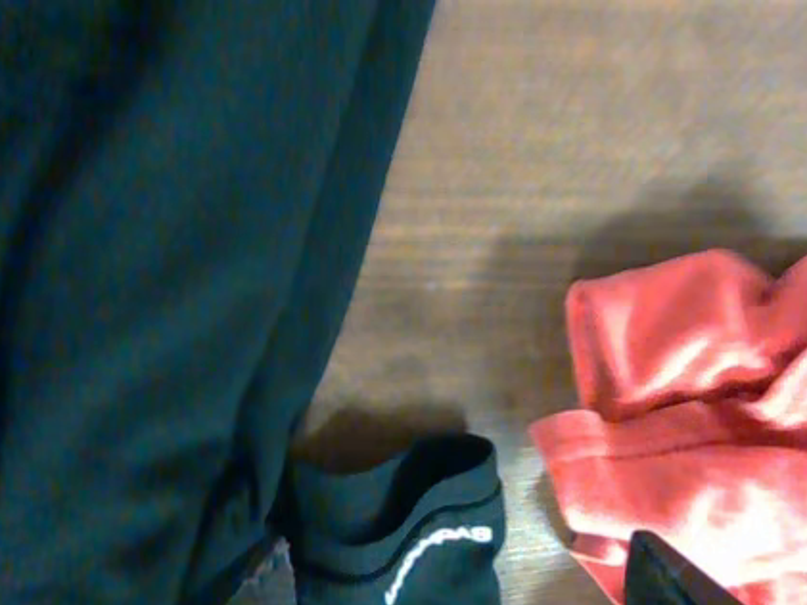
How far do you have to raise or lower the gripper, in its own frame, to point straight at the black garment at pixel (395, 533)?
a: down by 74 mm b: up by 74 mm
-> a
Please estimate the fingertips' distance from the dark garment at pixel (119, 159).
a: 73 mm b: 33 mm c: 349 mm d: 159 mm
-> d
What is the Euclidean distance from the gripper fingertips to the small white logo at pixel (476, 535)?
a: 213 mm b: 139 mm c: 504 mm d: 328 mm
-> b
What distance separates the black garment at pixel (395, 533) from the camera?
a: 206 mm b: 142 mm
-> a
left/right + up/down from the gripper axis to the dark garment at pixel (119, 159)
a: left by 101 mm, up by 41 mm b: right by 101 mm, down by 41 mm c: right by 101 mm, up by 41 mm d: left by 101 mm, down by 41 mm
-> a
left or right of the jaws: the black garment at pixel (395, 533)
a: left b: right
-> a
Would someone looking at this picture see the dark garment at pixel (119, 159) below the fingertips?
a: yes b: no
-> b
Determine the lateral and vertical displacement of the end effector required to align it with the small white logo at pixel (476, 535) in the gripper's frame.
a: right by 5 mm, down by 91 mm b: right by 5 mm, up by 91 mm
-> a
